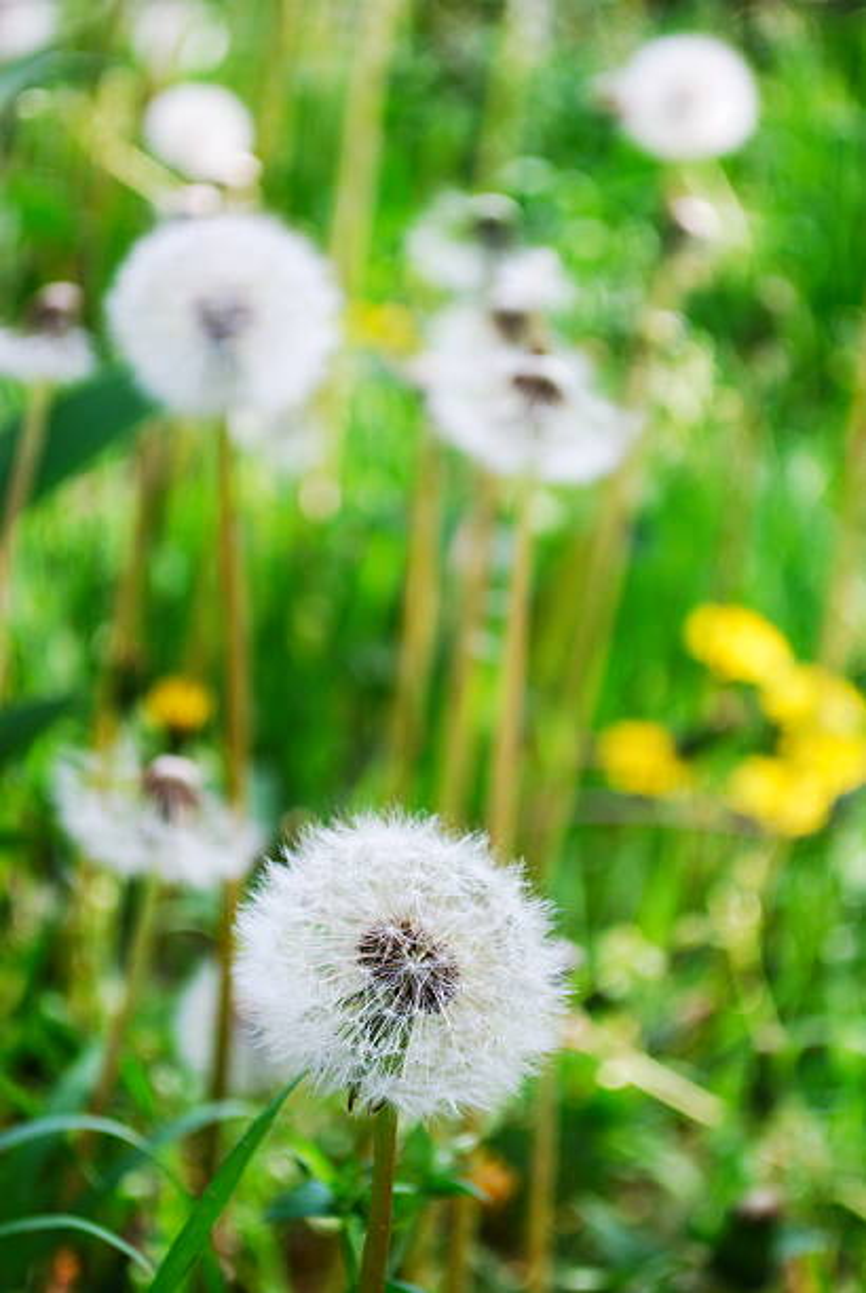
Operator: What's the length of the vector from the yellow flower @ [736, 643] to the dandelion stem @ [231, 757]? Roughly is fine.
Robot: 0.24 m.
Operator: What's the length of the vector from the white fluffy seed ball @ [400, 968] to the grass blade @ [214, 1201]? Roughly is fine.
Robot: 0.05 m.
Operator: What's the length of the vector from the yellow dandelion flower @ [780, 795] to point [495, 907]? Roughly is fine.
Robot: 0.32 m.
